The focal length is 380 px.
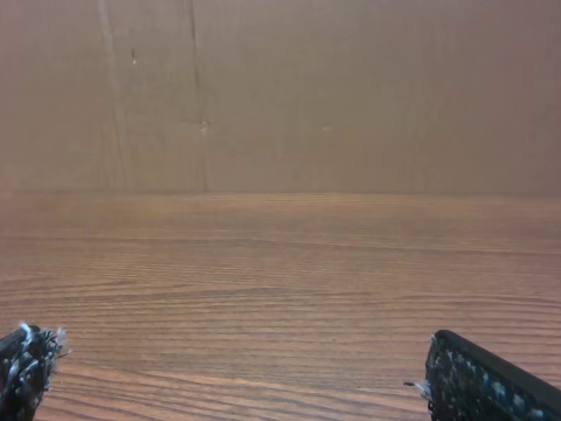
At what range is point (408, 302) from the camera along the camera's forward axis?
0.389 m

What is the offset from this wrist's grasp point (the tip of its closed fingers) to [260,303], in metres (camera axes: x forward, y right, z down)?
(0.294, -0.012, 0.061)

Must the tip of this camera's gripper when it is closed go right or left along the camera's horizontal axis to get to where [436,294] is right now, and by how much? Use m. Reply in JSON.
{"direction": "right", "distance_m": 0.167}

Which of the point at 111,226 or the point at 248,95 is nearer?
the point at 111,226

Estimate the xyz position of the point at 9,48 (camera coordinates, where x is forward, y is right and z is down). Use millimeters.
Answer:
(565, -435, -261)

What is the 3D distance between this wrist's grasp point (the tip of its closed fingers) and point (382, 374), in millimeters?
253

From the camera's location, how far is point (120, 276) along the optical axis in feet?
1.412

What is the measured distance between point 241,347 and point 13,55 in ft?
1.944

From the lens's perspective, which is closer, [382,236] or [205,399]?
[205,399]

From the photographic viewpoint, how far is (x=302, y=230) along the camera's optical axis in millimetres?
522

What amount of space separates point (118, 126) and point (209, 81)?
176 millimetres

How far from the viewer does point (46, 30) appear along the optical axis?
0.552 meters

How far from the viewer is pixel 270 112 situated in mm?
589

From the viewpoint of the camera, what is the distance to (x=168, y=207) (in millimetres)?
594

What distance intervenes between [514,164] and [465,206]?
0.105 m

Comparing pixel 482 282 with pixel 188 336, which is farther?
pixel 482 282

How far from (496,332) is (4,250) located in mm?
583

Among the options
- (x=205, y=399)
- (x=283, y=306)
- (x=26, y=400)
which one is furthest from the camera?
(x=283, y=306)

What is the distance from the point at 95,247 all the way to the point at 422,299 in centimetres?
40.3

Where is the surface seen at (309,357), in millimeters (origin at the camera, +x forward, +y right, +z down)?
(326, 24, 125)

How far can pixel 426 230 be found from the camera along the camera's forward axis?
51.8cm

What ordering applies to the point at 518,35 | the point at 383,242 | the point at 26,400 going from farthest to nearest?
the point at 518,35 > the point at 383,242 > the point at 26,400

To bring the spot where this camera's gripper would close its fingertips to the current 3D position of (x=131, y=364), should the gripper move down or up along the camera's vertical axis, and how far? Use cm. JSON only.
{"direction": "down", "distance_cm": 9.8}

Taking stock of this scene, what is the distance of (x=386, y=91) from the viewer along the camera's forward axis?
0.568 m

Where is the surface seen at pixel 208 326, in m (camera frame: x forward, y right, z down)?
(0.358, -0.069, 0.111)

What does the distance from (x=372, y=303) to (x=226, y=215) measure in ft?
0.858

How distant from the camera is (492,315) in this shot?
37.3cm
